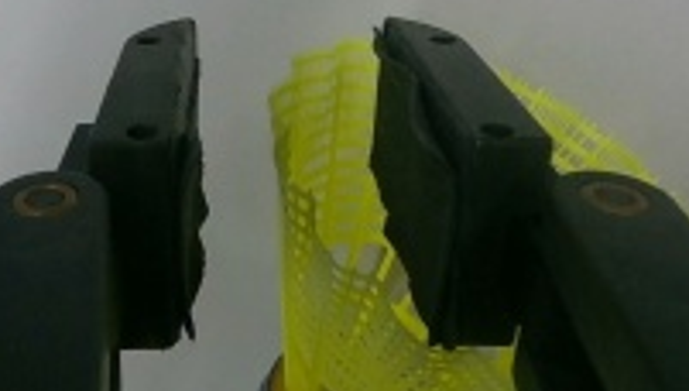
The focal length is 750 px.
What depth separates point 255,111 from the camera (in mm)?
150

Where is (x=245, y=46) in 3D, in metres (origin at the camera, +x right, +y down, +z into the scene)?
(-0.020, -0.030, 0.149)

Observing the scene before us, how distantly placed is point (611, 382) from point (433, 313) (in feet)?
0.08

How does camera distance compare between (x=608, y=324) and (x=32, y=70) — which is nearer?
(x=608, y=324)

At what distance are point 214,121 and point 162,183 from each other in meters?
0.07

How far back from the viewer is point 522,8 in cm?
14.0

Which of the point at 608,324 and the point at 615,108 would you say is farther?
the point at 615,108

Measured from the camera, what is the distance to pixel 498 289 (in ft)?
0.28

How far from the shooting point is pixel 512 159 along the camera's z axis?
0.08 metres

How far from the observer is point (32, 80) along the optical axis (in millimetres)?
157

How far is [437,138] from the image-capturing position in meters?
0.09

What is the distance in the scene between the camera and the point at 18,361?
2.18 inches

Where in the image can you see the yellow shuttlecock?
[371, 282]

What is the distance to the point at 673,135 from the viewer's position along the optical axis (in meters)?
0.14

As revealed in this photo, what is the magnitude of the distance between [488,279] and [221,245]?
80 mm

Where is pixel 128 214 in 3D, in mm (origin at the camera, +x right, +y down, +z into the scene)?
(-24, 2, 81)

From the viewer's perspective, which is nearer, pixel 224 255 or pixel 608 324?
pixel 608 324
